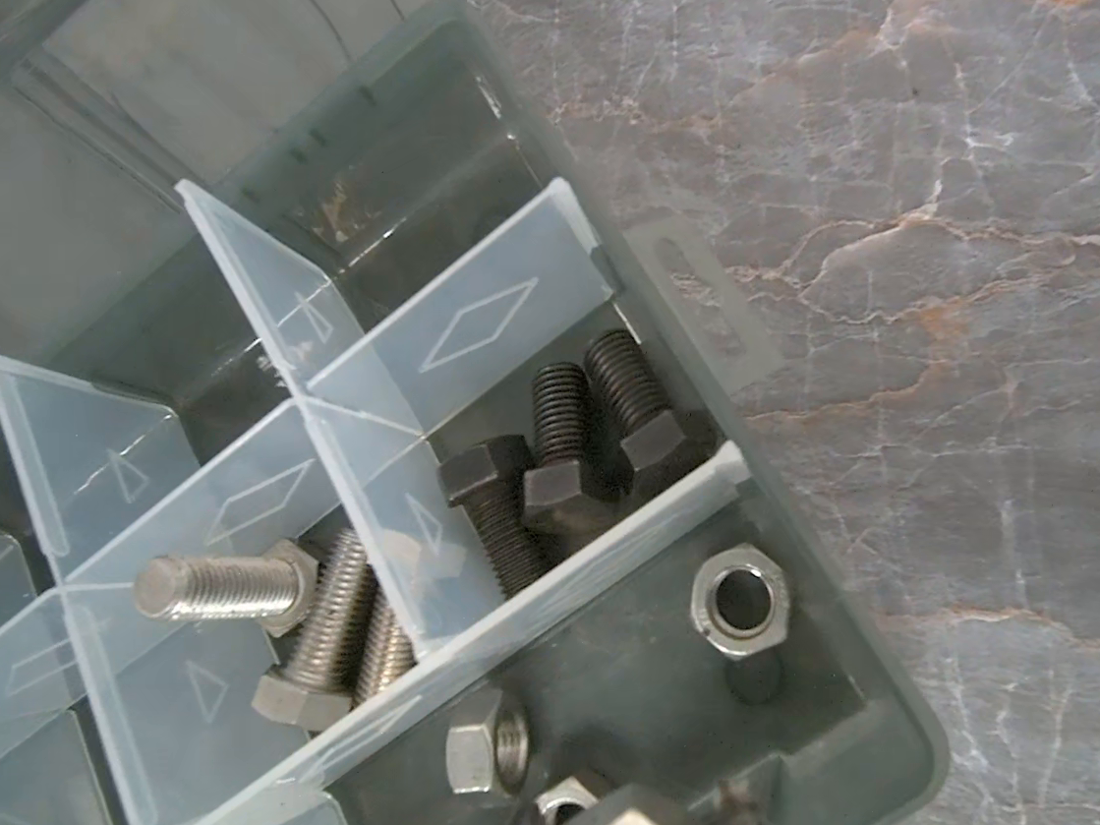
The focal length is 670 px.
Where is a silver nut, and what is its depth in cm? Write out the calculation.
Pixel: (742, 592)
Opposite edges: (691, 620), (789, 584)
Span in the image = √((789 − 691)² + (620 − 584)²) = 104 px
Actual span ≈ 2.5 cm
Distance = focal length × actual span ÷ span in the image = 670 × 2.5 ÷ 104 = 16.1 cm
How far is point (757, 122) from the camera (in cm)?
19.2
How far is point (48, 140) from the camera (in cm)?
25.1
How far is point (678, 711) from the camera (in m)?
0.173
